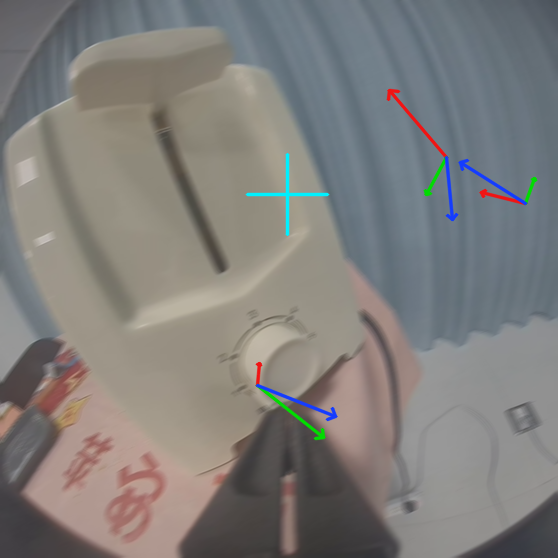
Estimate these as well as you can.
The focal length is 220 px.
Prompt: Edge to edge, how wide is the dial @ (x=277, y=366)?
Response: 3 centimeters

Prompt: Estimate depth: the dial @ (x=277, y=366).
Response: 8 centimeters

